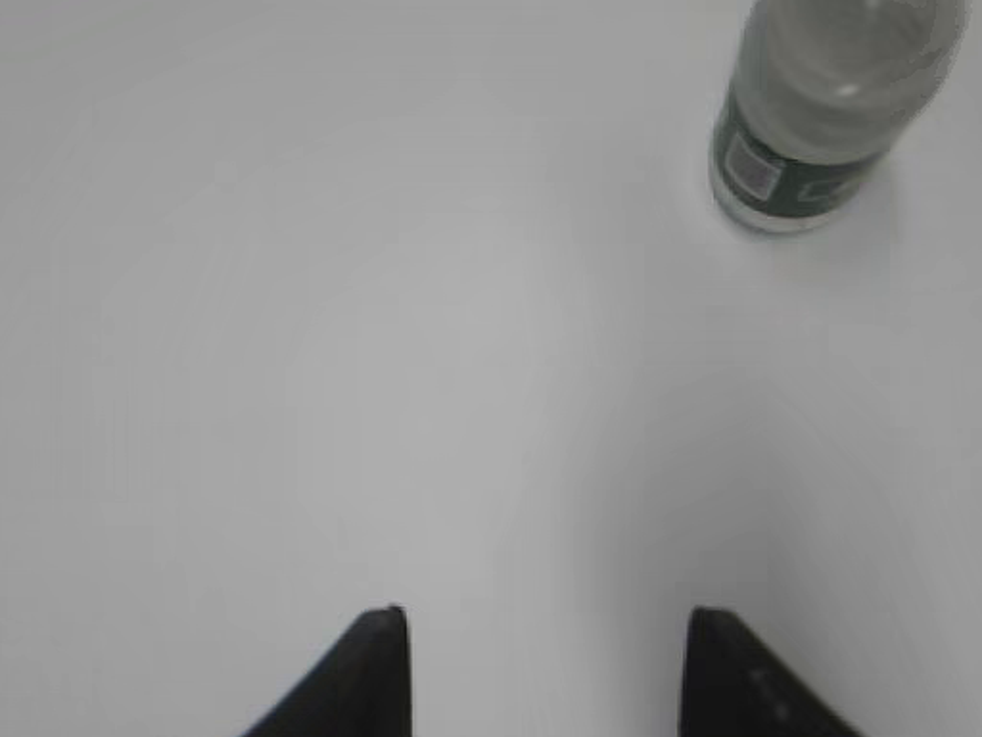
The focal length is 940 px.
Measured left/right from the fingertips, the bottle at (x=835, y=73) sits 8.0cm right.
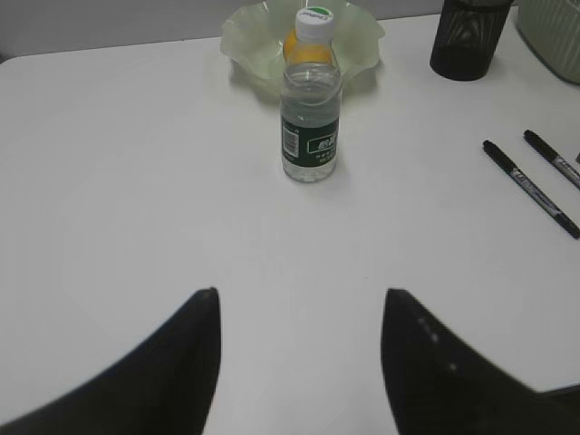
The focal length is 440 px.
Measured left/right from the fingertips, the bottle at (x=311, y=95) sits 1.4cm right.
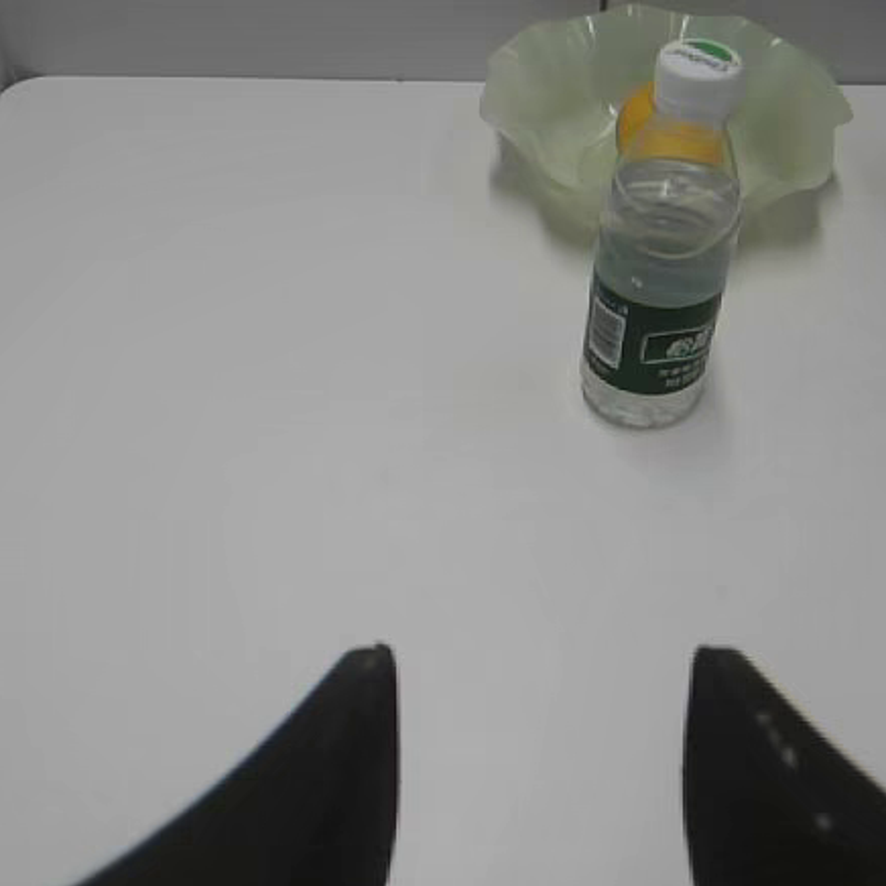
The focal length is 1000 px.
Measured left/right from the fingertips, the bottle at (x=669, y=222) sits 5.5cm right.
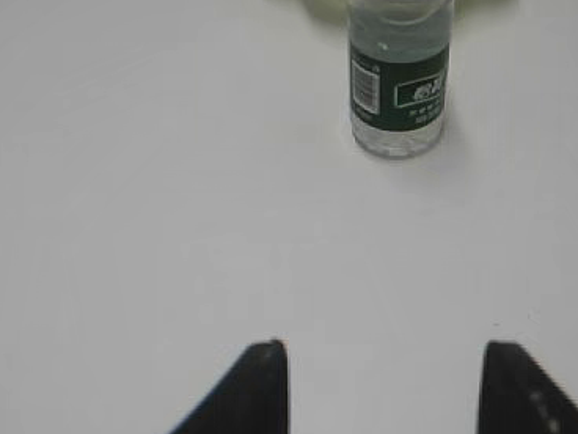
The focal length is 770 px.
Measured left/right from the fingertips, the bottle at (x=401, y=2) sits 1.4cm right.
